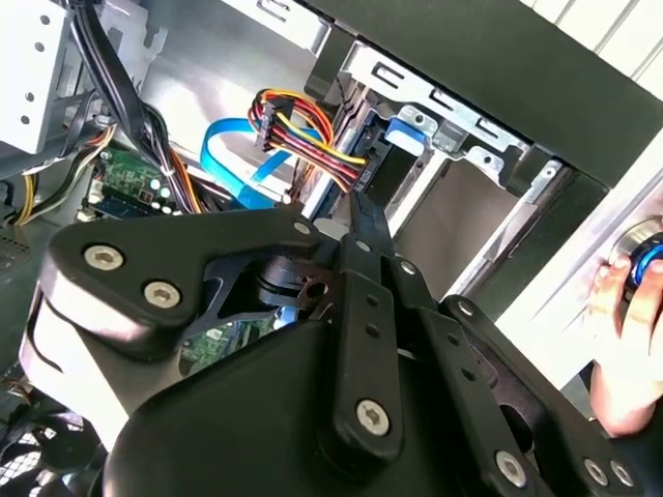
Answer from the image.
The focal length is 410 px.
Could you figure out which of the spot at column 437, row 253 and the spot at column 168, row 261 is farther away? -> It would be the spot at column 437, row 253.
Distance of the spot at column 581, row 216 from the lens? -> Depth: 6.8 in.
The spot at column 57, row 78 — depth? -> That's 6.4 in.
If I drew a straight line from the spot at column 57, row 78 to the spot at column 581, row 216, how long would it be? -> Roughly 8.7 in.
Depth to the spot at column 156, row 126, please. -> 10.0 in from the camera.
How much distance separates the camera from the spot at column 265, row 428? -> Somewhere near 2.5 in.
